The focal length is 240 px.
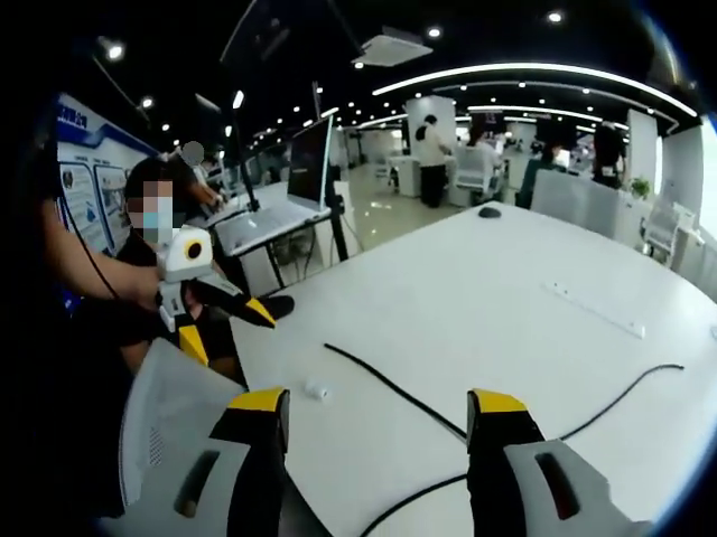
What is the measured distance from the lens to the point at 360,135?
4975mm

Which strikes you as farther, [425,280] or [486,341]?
[425,280]

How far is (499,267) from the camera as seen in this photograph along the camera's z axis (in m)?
0.52

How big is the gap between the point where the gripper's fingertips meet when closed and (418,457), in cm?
17.4

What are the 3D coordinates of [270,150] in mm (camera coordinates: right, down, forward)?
(-2317, -3014, 4632)

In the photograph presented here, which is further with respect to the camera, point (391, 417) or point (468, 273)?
point (468, 273)

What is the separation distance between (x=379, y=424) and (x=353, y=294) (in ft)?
0.97

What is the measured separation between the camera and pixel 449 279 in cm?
51.1

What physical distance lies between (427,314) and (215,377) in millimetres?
377

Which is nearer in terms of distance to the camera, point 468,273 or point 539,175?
point 468,273

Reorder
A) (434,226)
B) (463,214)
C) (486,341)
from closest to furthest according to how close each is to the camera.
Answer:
(486,341) < (434,226) < (463,214)

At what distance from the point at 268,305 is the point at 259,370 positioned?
157mm

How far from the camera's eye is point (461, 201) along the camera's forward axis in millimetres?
3280

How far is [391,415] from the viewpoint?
26.6 cm

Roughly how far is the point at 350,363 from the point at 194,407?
24.1cm

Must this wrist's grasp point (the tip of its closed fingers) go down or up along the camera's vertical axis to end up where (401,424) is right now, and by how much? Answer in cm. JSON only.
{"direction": "down", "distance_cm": 11.9}

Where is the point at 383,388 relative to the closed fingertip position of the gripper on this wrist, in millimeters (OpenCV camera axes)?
(16, 91, 179)

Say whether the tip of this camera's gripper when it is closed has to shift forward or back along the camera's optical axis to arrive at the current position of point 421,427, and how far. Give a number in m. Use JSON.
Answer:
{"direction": "forward", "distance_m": 0.119}

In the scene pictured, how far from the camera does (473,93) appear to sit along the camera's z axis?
4221 mm

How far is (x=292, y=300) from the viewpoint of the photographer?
19.20 inches

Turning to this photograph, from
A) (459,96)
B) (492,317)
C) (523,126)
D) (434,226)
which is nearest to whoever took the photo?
(492,317)

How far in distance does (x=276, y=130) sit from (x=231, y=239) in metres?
5.49

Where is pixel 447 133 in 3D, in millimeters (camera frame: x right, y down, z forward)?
(1902, -3540, 4778)

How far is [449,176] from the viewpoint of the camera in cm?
327.5

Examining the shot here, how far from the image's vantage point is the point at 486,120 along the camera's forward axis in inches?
103.83

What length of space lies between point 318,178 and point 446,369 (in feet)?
1.66

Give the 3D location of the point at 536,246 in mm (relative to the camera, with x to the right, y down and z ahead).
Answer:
(507, -98, 590)
